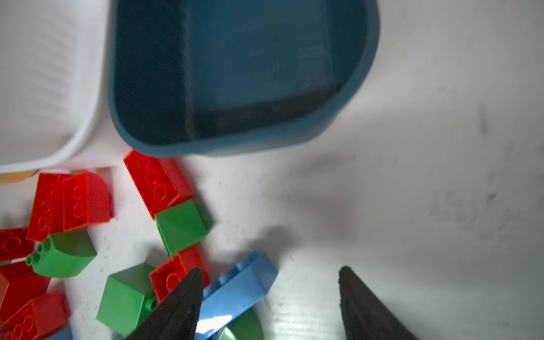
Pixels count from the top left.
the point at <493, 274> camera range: 11.5 cm
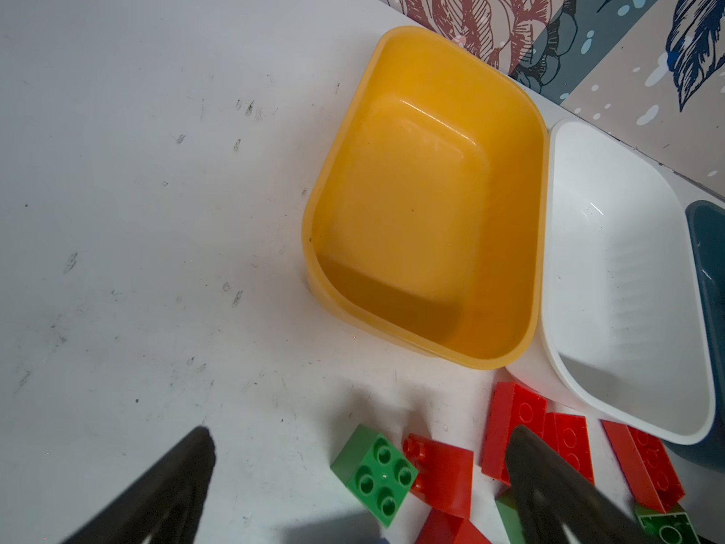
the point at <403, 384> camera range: 23.1 cm
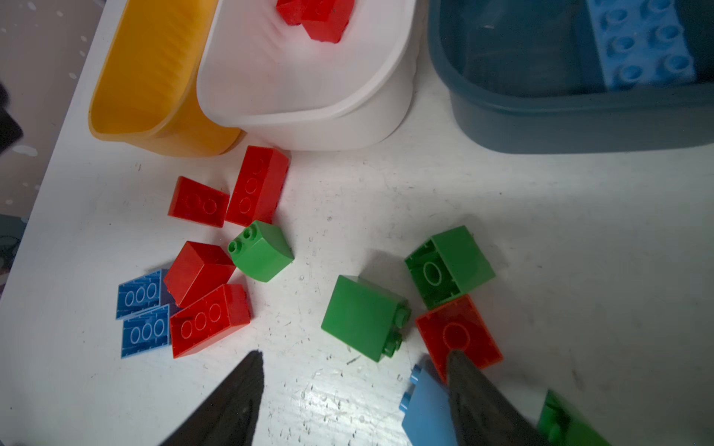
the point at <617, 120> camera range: 9.5 cm
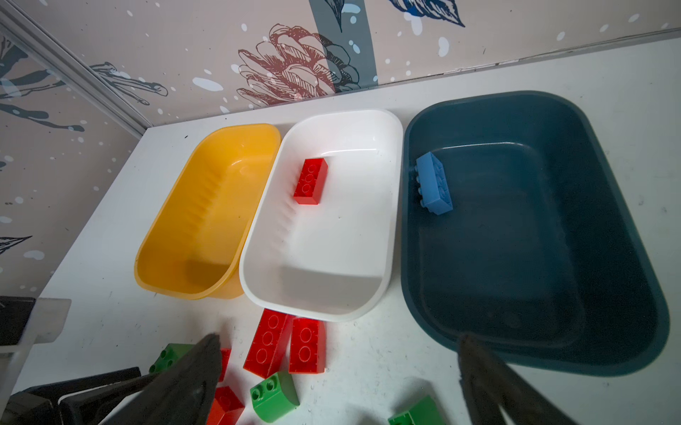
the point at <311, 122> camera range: 33.8 cm
